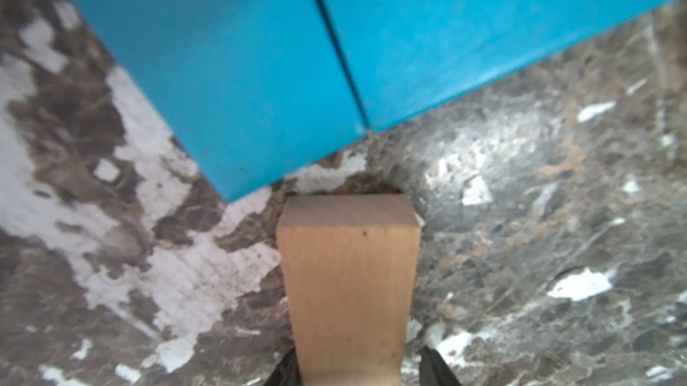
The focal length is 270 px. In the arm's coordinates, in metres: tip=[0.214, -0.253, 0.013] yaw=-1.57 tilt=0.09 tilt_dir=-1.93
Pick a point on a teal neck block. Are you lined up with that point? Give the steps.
Teal neck block: at (221, 81)
Where the gripper would land: (362, 364)
Error right in the picture ≈ -0.022 m
Error up in the picture ≈ 0.087 m
Picture right, in the arm's axes = (cos(yaw), sin(yaw)) = (cos(-1.57), sin(-1.57)) = (0.001, -1.000)
Picture up, in the arm's axes = (-sin(yaw), cos(yaw)) = (1.000, 0.001)
Move = error right × picture right + error up × picture up = -0.022 × (0.001, -1.000) + 0.087 × (1.000, 0.001) = (0.087, 0.022) m
New position = tip + move = (0.214, -0.253) + (0.087, 0.022) = (0.301, -0.231) m
Distance to move = √(0.087² + 0.022²) = 0.090 m
Lined up (within 0.02 m)? 0.090 ≥ 0.02, so no
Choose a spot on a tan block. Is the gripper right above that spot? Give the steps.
Tan block: at (348, 290)
Where the gripper would land: (362, 364)
Error right in the picture ≈ -0.004 m
Error up in the picture ≈ 0.044 m
Picture right, in the arm's axes = (cos(yaw), sin(yaw)) = (cos(-1.57), sin(-1.57)) = (0.001, -1.000)
Picture up, in the arm's axes = (-sin(yaw), cos(yaw)) = (1.000, 0.001)
Move = error right × picture right + error up × picture up = -0.004 × (0.001, -1.000) + 0.044 × (1.000, 0.001) = (0.044, 0.004) m
New position = tip + move = (0.214, -0.253) + (0.044, 0.004) = (0.258, -0.249) m
Distance to move = √(0.044² + 0.004²) = 0.044 m
Lined up (within 0.02 m)? 0.044 ≥ 0.02, so no
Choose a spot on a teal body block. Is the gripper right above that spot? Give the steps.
Teal body block: at (463, 40)
Where the gripper would land: (362, 364)
Error right in the picture ≈ 0.014 m
Error up in the picture ≈ 0.092 m
Picture right, in the arm's axes = (cos(yaw), sin(yaw)) = (cos(-1.57), sin(-1.57)) = (0.001, -1.000)
Picture up, in the arm's axes = (-sin(yaw), cos(yaw)) = (1.000, 0.001)
Move = error right × picture right + error up × picture up = 0.014 × (0.001, -1.000) + 0.092 × (1.000, 0.001) = (0.092, -0.014) m
New position = tip + move = (0.214, -0.253) + (0.092, -0.014) = (0.306, -0.267) m
Distance to move = √(0.092² + (-0.014)²) = 0.093 m
Lined up (within 0.02 m)? 0.093 ≥ 0.02, so no
